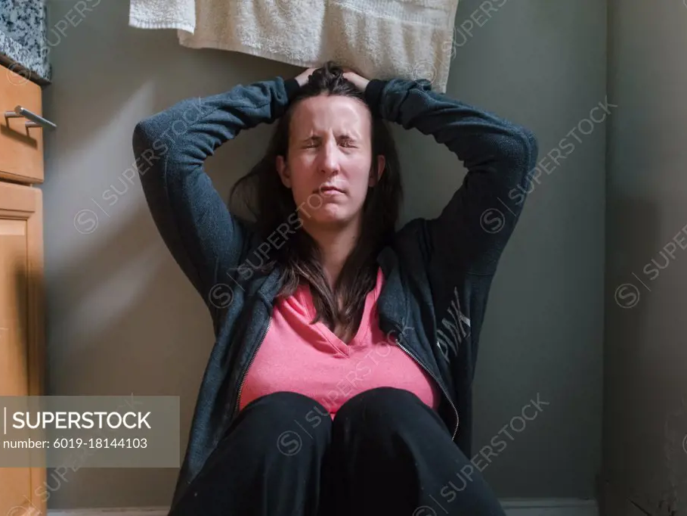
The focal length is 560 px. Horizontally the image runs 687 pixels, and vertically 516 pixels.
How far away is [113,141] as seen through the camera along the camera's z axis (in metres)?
1.06

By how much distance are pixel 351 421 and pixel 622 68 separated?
0.81 metres

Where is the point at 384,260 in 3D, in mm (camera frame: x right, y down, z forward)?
(68, 4, 928)

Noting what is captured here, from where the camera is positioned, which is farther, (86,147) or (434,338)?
(86,147)

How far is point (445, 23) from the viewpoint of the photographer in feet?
3.25

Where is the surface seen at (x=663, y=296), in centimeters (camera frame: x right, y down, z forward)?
(51, 6, 88)

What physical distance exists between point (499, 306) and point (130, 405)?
734 mm

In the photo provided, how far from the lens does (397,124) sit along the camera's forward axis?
1066mm

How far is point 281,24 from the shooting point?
982 mm

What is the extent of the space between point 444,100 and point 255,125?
0.32 metres

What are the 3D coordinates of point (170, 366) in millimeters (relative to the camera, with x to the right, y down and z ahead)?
(-334, 209, 1077)

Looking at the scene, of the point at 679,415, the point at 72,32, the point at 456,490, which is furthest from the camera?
the point at 72,32

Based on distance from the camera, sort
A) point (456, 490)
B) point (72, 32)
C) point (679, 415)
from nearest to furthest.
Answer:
point (456, 490) < point (679, 415) < point (72, 32)

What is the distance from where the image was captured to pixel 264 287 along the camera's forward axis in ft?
2.90

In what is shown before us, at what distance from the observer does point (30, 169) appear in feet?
3.24

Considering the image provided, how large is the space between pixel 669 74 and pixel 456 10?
0.40m

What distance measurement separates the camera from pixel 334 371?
83 centimetres

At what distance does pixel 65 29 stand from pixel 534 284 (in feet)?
3.35

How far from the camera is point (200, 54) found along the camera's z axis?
3.49ft

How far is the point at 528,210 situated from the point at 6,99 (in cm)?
94

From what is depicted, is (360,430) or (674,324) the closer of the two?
(360,430)

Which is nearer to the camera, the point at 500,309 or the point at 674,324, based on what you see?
the point at 674,324

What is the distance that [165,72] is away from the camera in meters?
1.06
